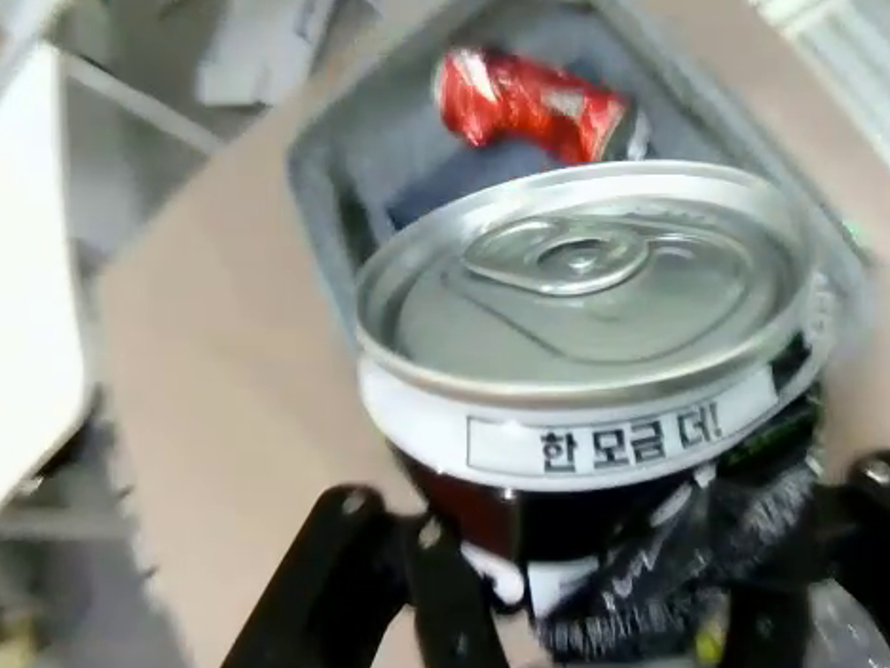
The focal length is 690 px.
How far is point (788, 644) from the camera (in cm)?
7.3
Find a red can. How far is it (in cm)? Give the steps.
Position in the image: (490, 93)
Endpoints: (434, 88), (648, 130)
Size in the image = √((648 − 434)² + (130 − 88)²) = 218 px
Real size ≈ 13.0 cm
Distance = focal length × real size ÷ size in the image = 690 × 13.0 ÷ 218 = 41.1 cm
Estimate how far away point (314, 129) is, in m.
0.414
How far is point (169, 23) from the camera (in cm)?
211.9
